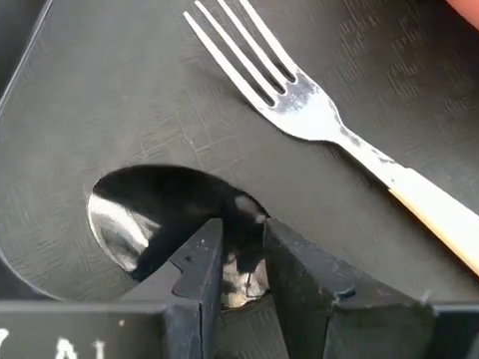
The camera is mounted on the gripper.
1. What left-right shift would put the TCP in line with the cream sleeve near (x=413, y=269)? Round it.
I can't spot any cream sleeve.
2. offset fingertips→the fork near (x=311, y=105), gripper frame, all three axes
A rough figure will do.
Right 27 millimeters / up 41 millimeters / forward 30 millimeters
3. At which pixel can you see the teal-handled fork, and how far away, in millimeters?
I can't find the teal-handled fork in this picture.
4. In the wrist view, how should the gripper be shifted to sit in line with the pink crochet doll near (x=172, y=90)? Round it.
The camera can't see the pink crochet doll from here.
